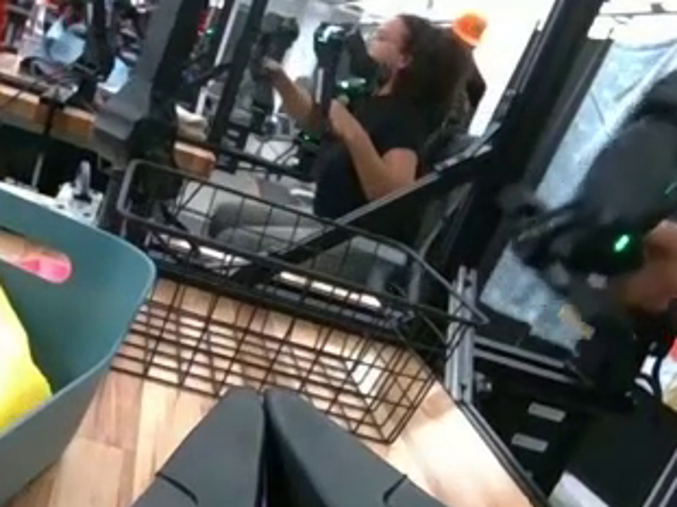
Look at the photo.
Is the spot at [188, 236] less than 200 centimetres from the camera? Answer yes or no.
yes

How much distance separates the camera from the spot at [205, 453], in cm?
approx. 7.7 centimetres

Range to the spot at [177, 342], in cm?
approx. 58.2 centimetres

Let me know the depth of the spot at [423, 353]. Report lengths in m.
approx. 0.818 metres

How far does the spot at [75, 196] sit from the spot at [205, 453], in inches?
approx. 33.0 inches

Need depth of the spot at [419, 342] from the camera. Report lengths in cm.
approx. 82.6 centimetres

